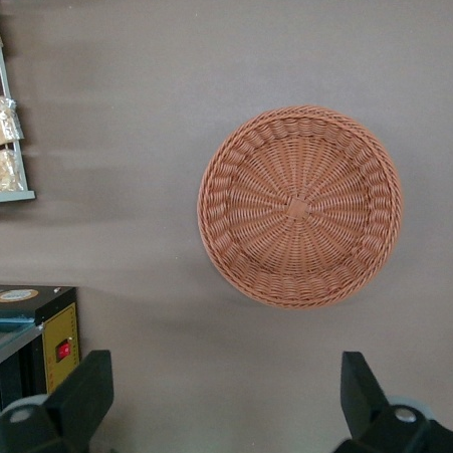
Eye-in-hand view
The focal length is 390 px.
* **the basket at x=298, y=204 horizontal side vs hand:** right
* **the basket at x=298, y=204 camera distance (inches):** 24
